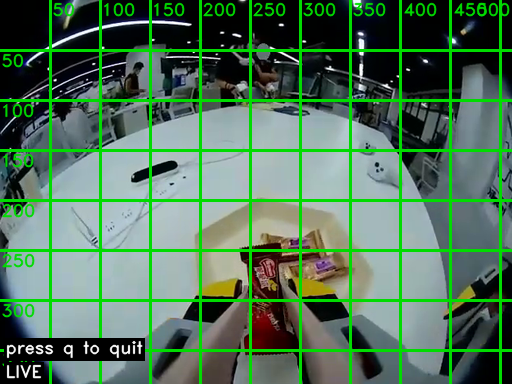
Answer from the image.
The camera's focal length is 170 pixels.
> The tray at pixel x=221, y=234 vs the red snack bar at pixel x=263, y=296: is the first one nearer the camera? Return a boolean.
False
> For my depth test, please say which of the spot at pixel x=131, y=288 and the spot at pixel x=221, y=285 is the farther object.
The spot at pixel x=131, y=288
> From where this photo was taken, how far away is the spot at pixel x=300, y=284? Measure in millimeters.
88 mm
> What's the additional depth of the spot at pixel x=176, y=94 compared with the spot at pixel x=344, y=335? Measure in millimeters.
2112 mm
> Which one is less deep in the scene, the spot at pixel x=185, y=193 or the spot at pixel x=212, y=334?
The spot at pixel x=212, y=334
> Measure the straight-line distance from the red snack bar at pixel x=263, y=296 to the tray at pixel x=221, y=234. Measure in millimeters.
130 mm
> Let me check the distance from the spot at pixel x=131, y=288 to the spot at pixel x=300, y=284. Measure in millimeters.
202 mm
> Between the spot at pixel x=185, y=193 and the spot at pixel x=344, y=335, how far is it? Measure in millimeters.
318 mm
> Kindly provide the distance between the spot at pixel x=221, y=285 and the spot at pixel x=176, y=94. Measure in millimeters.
2856 mm
